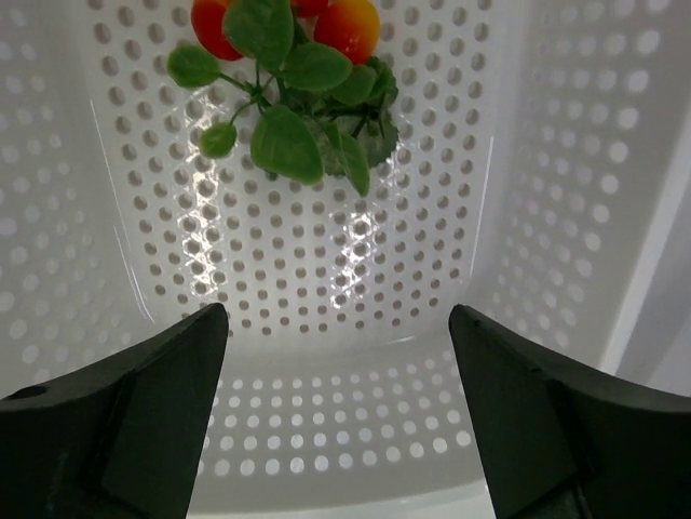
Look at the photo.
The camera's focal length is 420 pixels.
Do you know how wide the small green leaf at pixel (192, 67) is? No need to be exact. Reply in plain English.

For the small green leaf at pixel (192, 67), the width is 2 cm.

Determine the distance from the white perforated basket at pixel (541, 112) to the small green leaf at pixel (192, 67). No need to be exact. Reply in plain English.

Going straight from the white perforated basket at pixel (541, 112) to the small green leaf at pixel (192, 67) covers 15 cm.

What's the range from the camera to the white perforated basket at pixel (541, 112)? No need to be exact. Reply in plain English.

The camera sees the white perforated basket at pixel (541, 112) at a depth of 18 cm.

